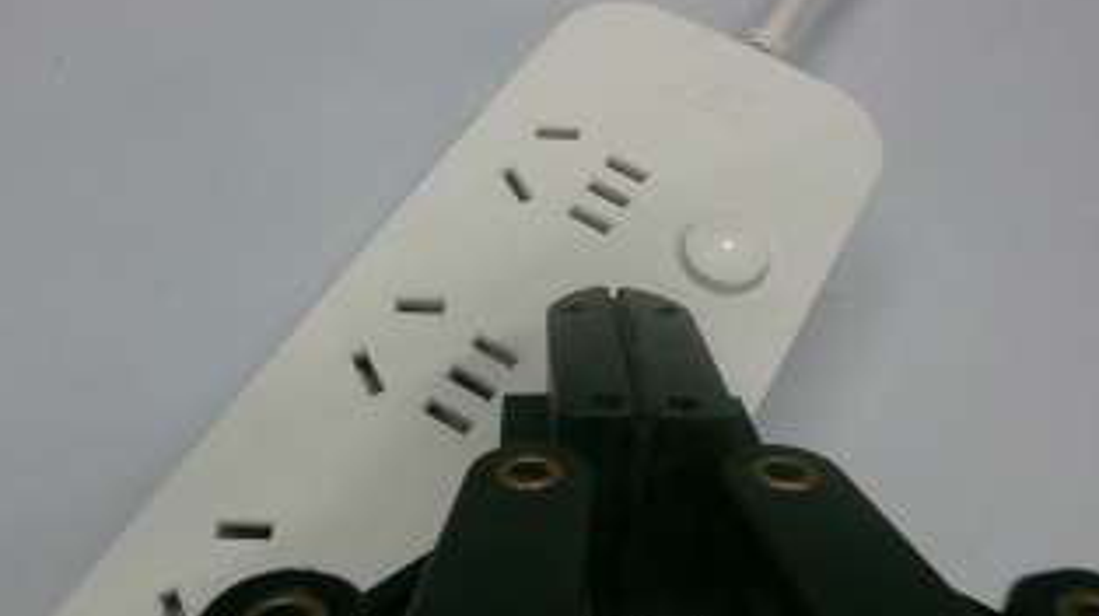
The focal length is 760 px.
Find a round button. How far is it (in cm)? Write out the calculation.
Location: (726, 250)
Opposite edges: (684, 255), (768, 255)
Size in the image = 768 - 684 = 84 px
Physical size ≈ 1.5 cm
Distance from the camera = focal length * physical size / size in the image = 760 * 1.5 / 84 = 13.6 cm
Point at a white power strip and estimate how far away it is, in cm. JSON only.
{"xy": [397, 393], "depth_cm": 12.0}
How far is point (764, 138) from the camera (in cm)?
14.4
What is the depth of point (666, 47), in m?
0.152
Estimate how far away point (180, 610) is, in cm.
10.6
